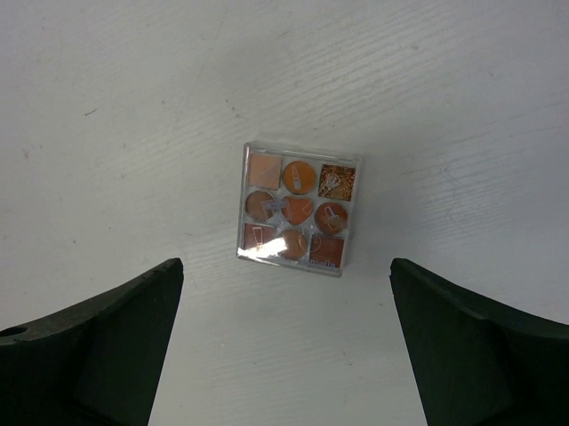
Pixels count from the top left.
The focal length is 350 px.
The square palette at (297, 190) sideways from the fingers: how far? Answer in a sentence.
To line the gripper up with the square palette at (297, 190), it needs to move 0.3 inches right.
How much does the wrist need to advance for the fingertips to be even with the square palette at (297, 190)? Answer in a sentence.
The remaining forward travel before the fingers are even with the square palette at (297, 190) is 2.4 inches.
